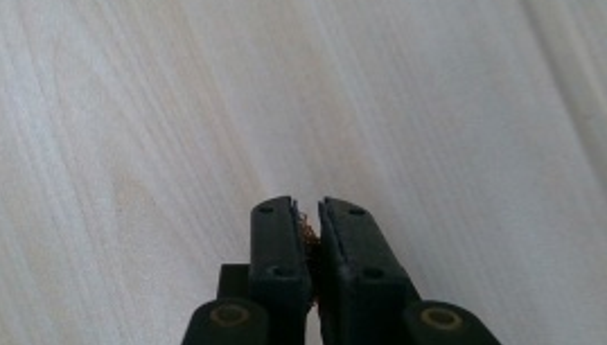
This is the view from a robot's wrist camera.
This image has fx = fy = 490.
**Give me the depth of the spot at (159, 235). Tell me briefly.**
140 mm or so.

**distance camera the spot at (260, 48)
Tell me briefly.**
The spot at (260, 48) sits about 143 mm away.

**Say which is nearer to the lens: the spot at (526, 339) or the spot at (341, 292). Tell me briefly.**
The spot at (341, 292) is closest.

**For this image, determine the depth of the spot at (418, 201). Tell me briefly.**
Looks like 144 mm.

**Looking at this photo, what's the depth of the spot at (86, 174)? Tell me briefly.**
Estimated at 139 mm.

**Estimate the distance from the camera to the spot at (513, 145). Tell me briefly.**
It's roughly 146 mm from the lens.

